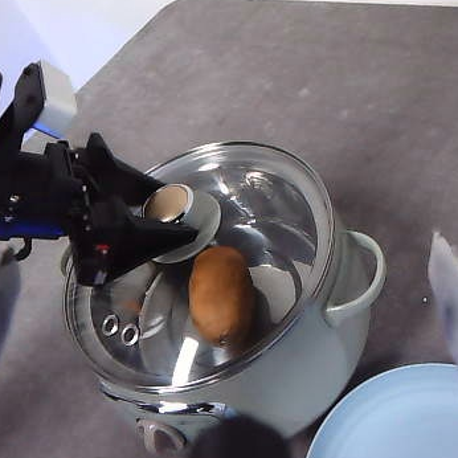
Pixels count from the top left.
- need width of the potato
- Approximately 5.3 cm.
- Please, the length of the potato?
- I'd put the potato at 8.2 cm.
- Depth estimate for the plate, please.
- 46.9 cm or so.
